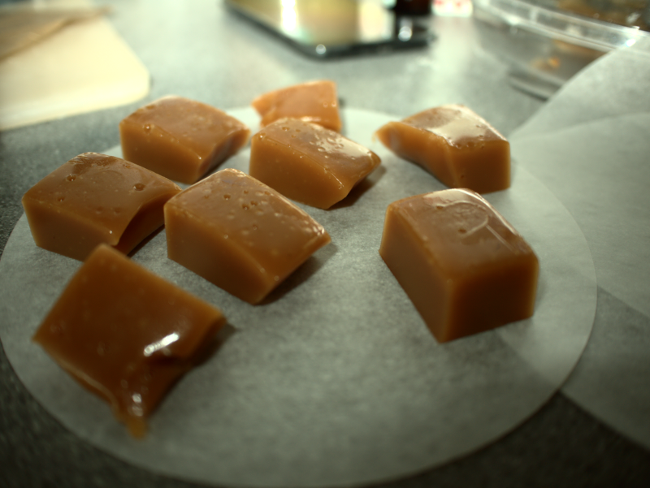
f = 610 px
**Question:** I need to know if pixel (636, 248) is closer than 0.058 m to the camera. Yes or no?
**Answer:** No

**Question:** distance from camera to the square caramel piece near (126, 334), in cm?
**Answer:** Approximately 10 cm

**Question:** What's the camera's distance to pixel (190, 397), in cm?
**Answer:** Approximately 10 cm

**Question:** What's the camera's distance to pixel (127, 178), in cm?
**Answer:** Approximately 13 cm

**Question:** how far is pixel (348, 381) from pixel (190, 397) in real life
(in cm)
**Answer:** Approximately 3 cm

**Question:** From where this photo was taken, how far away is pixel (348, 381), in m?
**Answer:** Approximately 0.10 m

